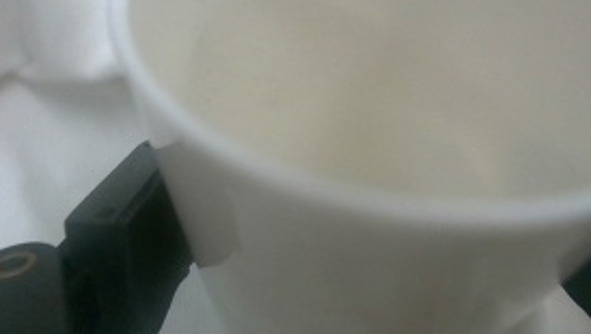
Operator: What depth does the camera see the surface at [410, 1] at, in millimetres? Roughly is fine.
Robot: 133 millimetres.
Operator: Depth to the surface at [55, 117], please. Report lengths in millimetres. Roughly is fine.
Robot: 155 millimetres.
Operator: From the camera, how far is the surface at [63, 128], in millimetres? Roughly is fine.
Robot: 155 millimetres.
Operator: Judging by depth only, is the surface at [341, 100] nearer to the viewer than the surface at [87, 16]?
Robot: No.
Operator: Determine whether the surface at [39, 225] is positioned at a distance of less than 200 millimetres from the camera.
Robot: Yes.
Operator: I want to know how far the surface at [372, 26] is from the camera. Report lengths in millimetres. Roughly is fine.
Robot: 141 millimetres.
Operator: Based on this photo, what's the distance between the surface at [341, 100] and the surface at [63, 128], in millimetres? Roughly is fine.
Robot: 91 millimetres.
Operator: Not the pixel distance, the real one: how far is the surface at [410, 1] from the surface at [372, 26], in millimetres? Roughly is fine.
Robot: 14 millimetres.
